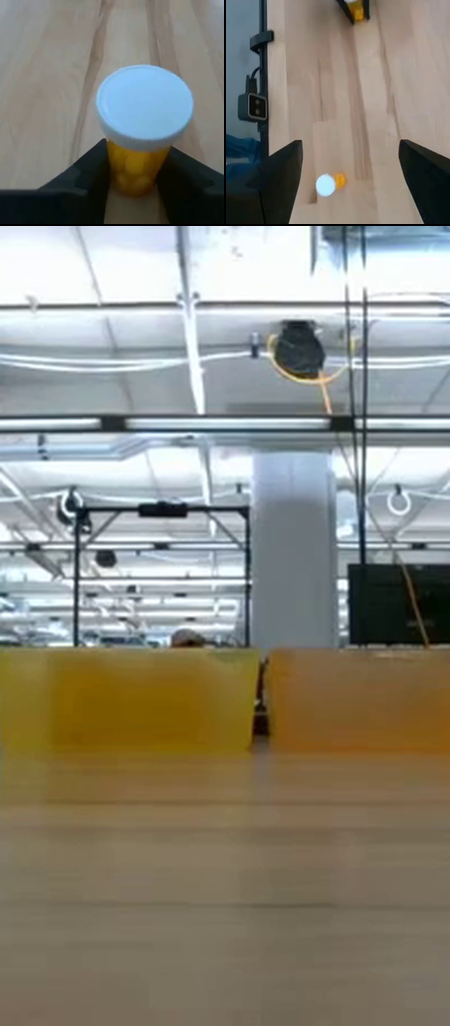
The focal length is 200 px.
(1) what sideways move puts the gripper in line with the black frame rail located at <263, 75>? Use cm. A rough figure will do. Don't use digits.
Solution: Left fifteen centimetres.
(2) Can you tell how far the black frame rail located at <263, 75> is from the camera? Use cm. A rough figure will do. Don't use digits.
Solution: Forty-one centimetres.
